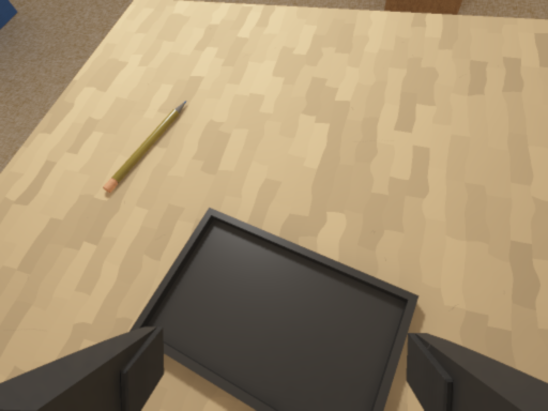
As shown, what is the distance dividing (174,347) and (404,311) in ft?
0.544

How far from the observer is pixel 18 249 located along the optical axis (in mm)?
301

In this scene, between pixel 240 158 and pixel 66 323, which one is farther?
pixel 240 158

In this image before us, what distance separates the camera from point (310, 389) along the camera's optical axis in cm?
21.9

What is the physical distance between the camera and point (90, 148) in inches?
13.81

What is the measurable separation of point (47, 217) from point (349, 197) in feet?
0.928

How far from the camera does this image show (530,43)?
349 millimetres

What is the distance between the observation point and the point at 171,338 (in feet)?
0.803

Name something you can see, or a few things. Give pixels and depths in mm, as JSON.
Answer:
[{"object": "tray", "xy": [279, 321], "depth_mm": 242}, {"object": "pen", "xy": [142, 149], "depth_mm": 332}]

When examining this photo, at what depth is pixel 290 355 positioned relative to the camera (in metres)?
0.230

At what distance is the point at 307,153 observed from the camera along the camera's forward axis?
314 millimetres

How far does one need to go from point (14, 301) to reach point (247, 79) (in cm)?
30.7

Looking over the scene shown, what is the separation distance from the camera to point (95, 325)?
0.259 metres

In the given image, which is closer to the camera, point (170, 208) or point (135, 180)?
point (170, 208)

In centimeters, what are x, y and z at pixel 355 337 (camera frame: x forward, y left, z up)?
(23.1, -5.7, -9.2)

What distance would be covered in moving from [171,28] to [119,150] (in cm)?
20.1

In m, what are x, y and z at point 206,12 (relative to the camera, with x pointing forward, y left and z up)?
(0.445, 0.092, 0.261)

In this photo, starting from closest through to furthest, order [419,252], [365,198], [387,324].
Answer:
[387,324]
[419,252]
[365,198]
